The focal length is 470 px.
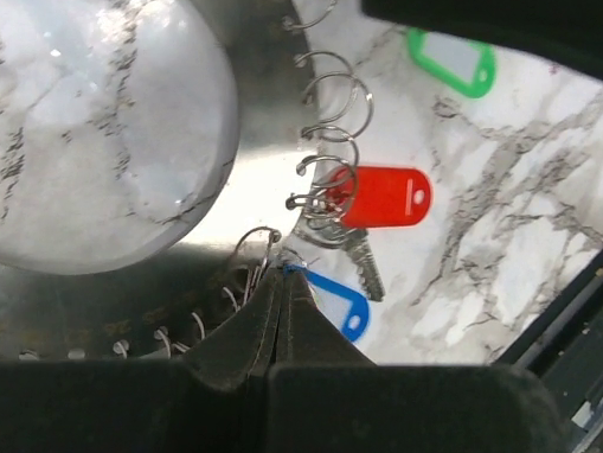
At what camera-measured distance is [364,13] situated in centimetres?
7.5

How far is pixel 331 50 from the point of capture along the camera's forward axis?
15.5 centimetres

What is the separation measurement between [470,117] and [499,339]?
10.8 cm

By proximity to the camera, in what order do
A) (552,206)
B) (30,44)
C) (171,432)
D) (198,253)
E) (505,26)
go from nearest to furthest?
(171,432) < (505,26) < (30,44) < (198,253) < (552,206)

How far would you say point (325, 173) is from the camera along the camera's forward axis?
0.526 feet

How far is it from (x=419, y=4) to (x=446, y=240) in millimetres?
139

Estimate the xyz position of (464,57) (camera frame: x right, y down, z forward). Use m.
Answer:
(0.064, -0.066, 0.180)

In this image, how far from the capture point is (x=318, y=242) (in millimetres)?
165

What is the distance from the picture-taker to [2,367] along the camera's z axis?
34 mm

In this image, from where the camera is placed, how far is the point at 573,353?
0.260 metres

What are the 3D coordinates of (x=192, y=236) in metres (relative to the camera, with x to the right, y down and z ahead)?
(-0.033, 0.003, 0.142)

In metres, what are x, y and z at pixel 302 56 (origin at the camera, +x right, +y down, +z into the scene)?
(0.000, -0.054, 0.148)

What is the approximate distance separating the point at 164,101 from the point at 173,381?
0.111 m

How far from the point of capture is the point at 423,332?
19.8 centimetres

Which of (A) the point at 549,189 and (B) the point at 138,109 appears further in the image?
(A) the point at 549,189

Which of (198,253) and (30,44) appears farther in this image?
(198,253)

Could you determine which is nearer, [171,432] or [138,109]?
[171,432]

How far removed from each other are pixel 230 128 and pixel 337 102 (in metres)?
0.040

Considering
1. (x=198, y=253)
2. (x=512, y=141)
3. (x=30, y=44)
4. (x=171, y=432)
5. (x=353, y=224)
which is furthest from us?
(x=512, y=141)

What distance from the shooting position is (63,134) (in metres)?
0.123

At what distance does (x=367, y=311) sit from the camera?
0.180 metres

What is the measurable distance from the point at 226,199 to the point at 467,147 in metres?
0.106

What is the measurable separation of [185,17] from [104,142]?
4.3 cm
